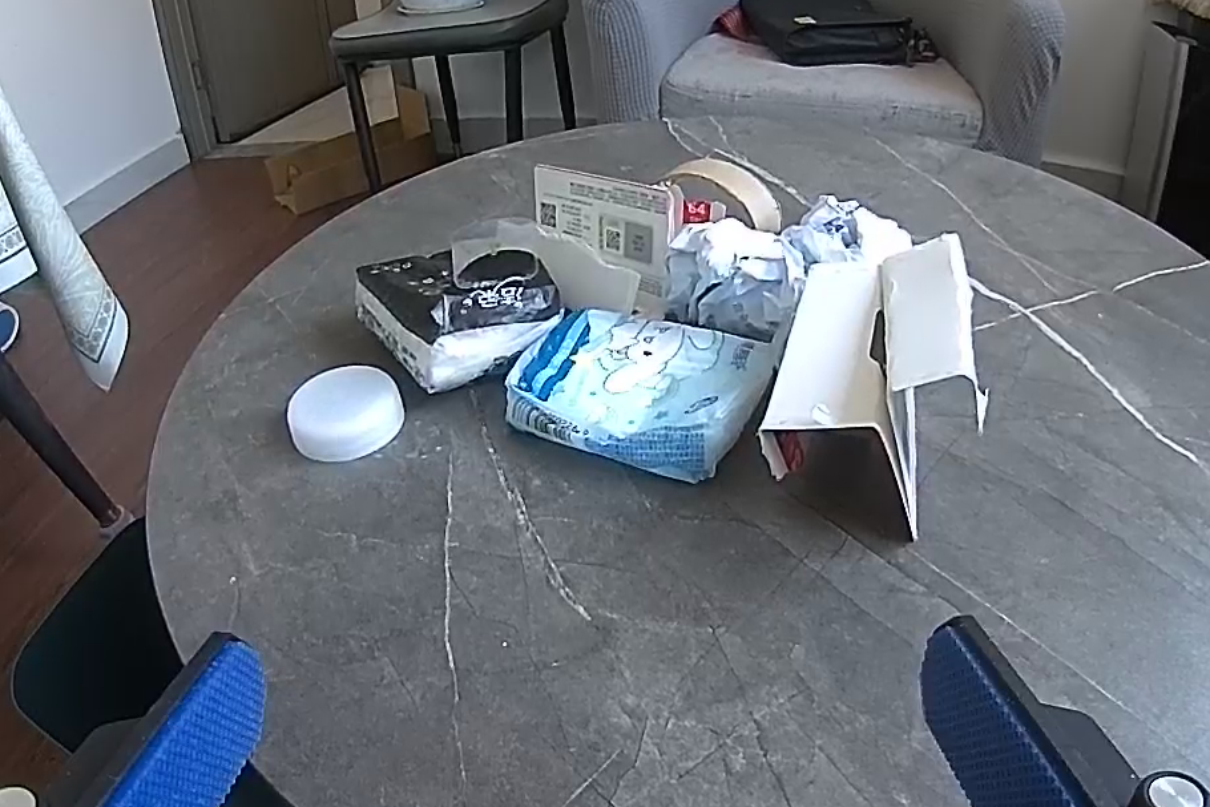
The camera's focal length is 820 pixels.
As the camera sees it, on which side, left or right, is the blue-white plastic pack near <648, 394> free to be touched without a sideways swipe also catching the white round lid?
right

If you covered the right half of this photo with your hand, would most of the white round lid still be visible?
yes

Between saying the torn white carton near <833, 382> is on the photo's right and saying it is on the photo's left, which is accurate, the second or the first?
the first

